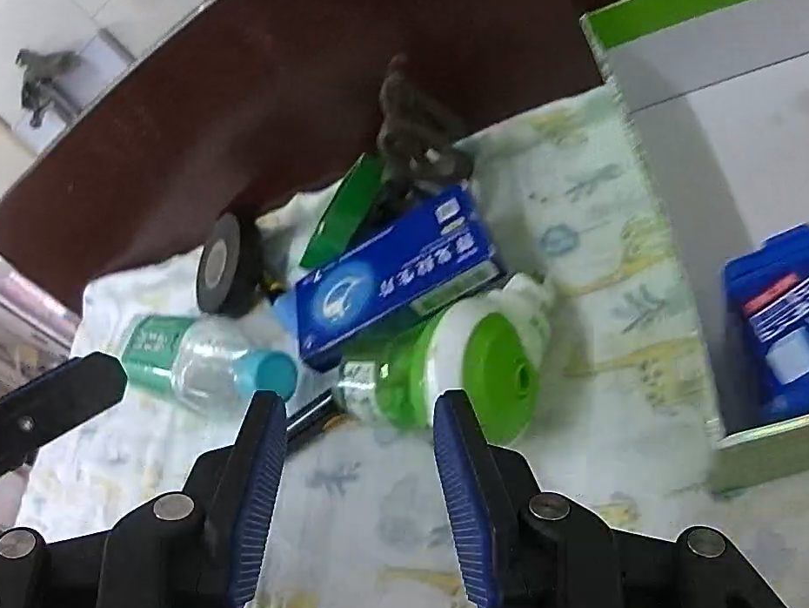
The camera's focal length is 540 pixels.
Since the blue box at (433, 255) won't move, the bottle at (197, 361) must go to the right in the image to meet it.
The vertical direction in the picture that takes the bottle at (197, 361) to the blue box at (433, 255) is up.
